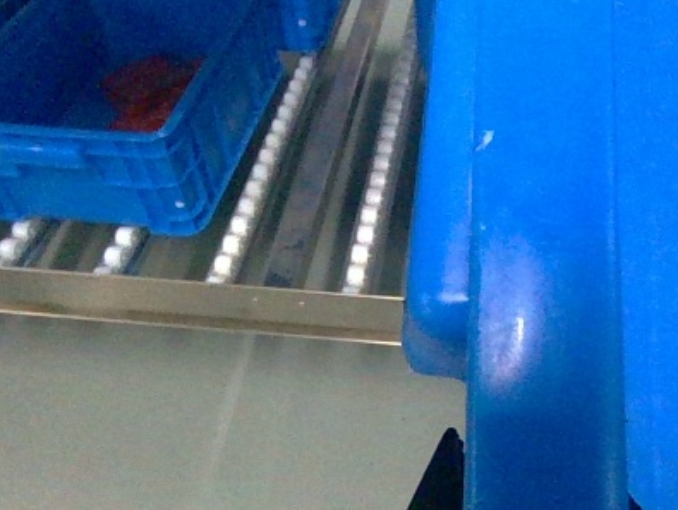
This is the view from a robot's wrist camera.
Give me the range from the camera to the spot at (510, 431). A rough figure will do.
~6 cm

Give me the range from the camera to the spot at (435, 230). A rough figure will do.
~8 cm

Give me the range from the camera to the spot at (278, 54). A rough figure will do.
~120 cm

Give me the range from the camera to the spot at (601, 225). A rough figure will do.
~7 cm

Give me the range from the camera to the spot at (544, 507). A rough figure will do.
~6 cm

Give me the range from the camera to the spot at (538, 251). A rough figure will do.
~7 cm

